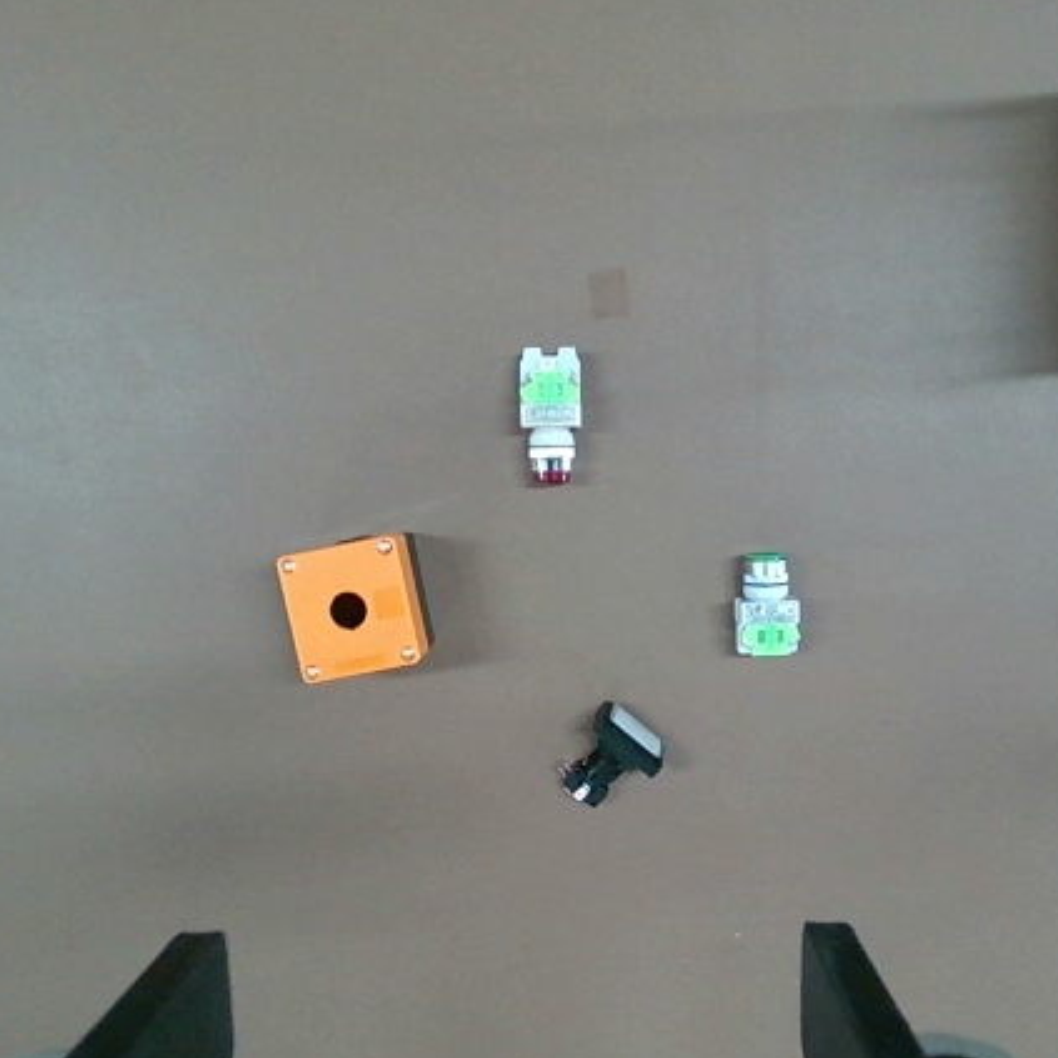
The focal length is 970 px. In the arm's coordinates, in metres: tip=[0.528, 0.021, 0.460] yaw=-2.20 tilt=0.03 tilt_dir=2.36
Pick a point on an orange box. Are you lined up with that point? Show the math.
Orange box: pixel (356, 596)
Where the gripper would land: (571, 595)
Error right in the image ≈ -0.126 m
Error up in the image ≈ 0.008 m
Image right, in the arm's axes = (cos(yaw), sin(yaw)) = (cos(-2.20), sin(-2.20)) = (-0.589, -0.808)
Image up, in the arm's axes = (-sin(yaw), cos(yaw)) = (0.808, -0.589)
Move = error right × image right + error up × image up = -0.126 × (-0.589, -0.808) + 0.008 × (0.808, -0.589) = (0.081, 0.097) m
Target = tip + move = (0.528, 0.021) + (0.081, 0.097) = (0.609, 0.118) m
Distance to move = √(0.081² + 0.097²) = 0.126 m
Lined up (within 0.02 m)? 0.126 ≥ 0.02, so no
